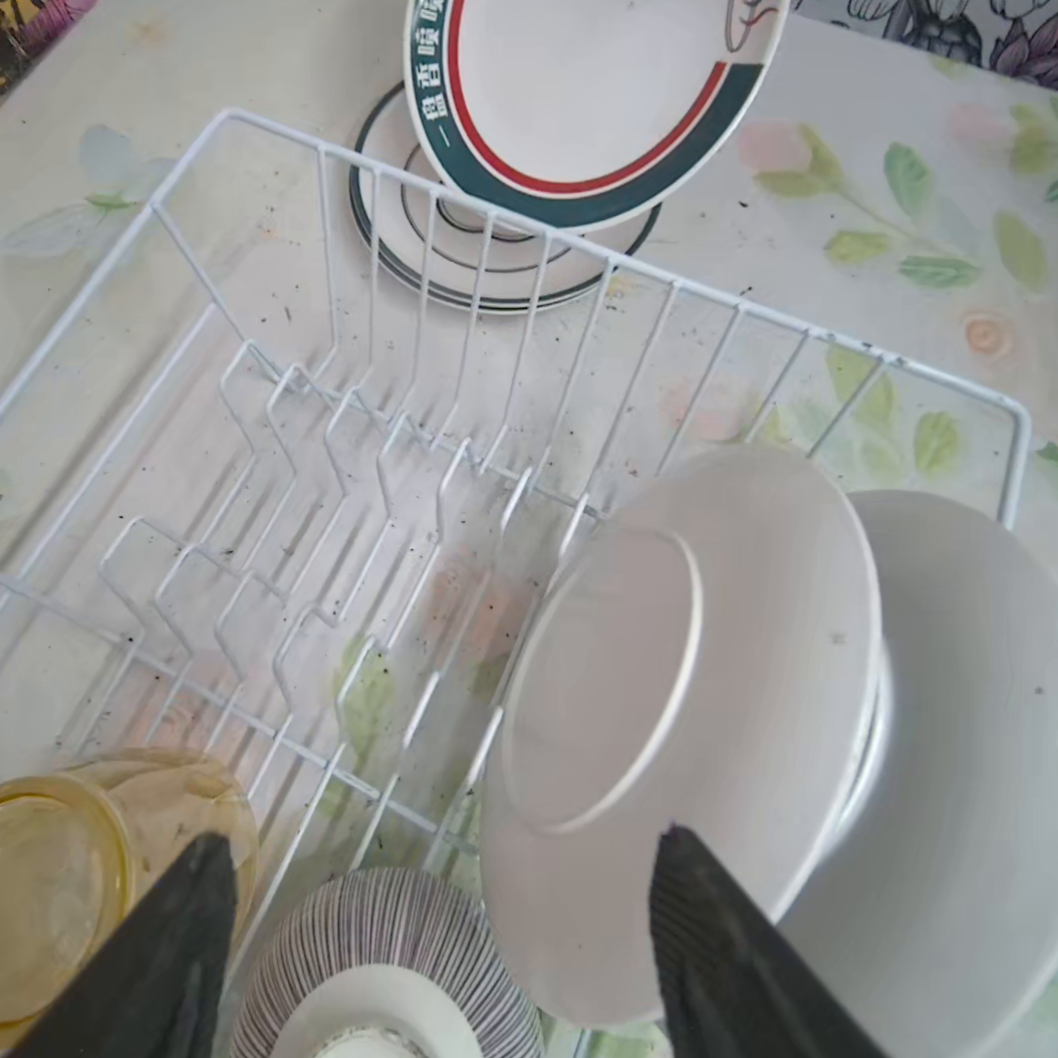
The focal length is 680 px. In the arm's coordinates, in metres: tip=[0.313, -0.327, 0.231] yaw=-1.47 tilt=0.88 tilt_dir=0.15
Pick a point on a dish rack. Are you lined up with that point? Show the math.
Dish rack: at (239, 538)
Going straight down, the gripper lands at: (466, 831)
Error right in the image ≈ -0.112 m
Error up in the image ≈ 0.126 m
Image right, in the arm's axes = (cos(yaw), sin(yaw)) = (cos(-1.47), sin(-1.47)) = (0.101, -0.995)
Image up, in the arm's axes = (-sin(yaw), cos(yaw)) = (0.995, 0.101)
Move = error right × image right + error up × image up = -0.112 × (0.101, -0.995) + 0.126 × (0.995, 0.101) = (0.114, 0.124) m
Goal = tip + move = (0.313, -0.327) + (0.114, 0.124) = (0.427, -0.203) m
Distance to move = √(0.114² + 0.124²) = 0.168 m
Lined up (within 0.02 m)? 0.168 ≥ 0.02, so no
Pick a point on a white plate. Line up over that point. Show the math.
White plate: at (580, 65)
Going straight down, the gripper lands at: (466, 831)
Error right in the image ≈ 0.062 m
Error up in the image ≈ 0.313 m
Image right, in the arm's axes = (cos(yaw), sin(yaw)) = (cos(-1.47), sin(-1.47)) = (0.101, -0.995)
Image up, in the arm's axes = (-sin(yaw), cos(yaw)) = (0.995, 0.101)
Move = error right × image right + error up × image up = 0.062 × (0.101, -0.995) + 0.313 × (0.995, 0.101) = (0.318, -0.030) m
Goal = tip + move = (0.313, -0.327) + (0.318, -0.030) = (0.631, -0.357) m
Distance to move = √(0.318² + (-0.030)²) = 0.319 m
Already lined up (within 0.02 m)? 0.319 ≥ 0.02, so no
